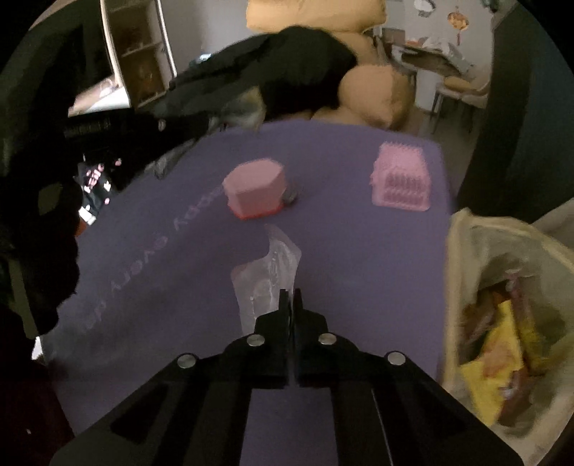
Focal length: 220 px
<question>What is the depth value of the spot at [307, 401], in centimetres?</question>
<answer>10.5 cm</answer>
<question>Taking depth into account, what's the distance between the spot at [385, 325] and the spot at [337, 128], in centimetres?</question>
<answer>33.2 cm</answer>
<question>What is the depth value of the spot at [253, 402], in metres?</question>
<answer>0.108 m</answer>
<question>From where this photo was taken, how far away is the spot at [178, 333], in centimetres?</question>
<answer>14.6 cm</answer>
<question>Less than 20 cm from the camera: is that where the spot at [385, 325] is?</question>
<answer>yes</answer>
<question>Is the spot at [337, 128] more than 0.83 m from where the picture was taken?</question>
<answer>no</answer>
